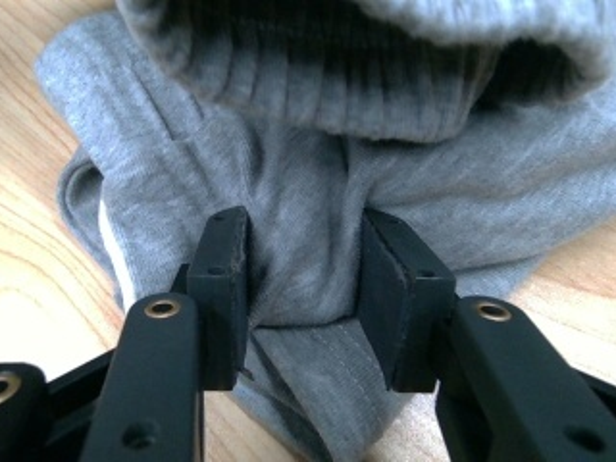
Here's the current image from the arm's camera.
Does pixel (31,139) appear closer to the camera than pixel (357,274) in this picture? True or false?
False
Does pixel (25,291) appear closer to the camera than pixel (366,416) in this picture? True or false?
False
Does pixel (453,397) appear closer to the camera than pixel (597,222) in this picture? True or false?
True
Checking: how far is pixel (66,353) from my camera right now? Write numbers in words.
One hundred two millimetres
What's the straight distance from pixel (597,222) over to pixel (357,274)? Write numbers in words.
Sixty millimetres
